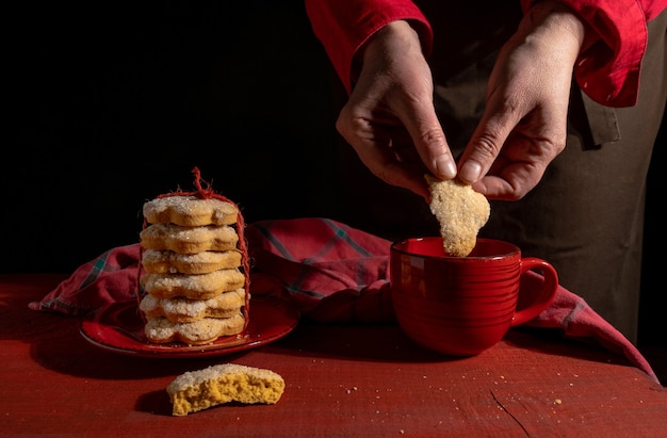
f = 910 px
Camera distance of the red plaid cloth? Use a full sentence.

From the viewpoint of this photo, the red plaid cloth is 30.7 inches away.

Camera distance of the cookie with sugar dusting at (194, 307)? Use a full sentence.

From the viewpoint of this photo, the cookie with sugar dusting at (194, 307) is 25.9 inches away.

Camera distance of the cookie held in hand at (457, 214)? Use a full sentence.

From the viewpoint of this photo, the cookie held in hand at (457, 214) is 26.1 inches away.

